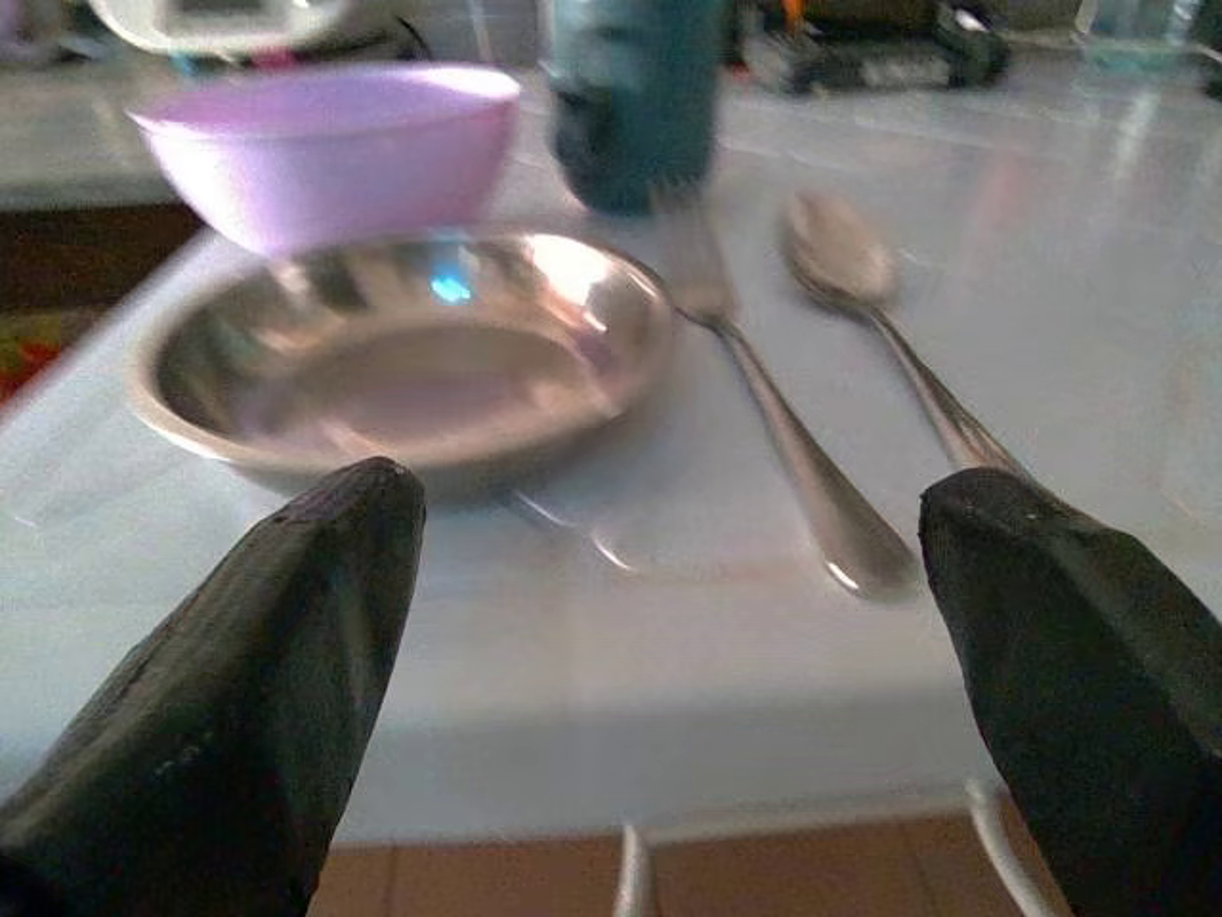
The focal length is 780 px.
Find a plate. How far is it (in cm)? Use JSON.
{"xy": [403, 352], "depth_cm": 24.9}
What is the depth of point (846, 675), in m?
0.143
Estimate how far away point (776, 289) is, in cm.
28.7
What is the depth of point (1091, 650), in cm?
6.7
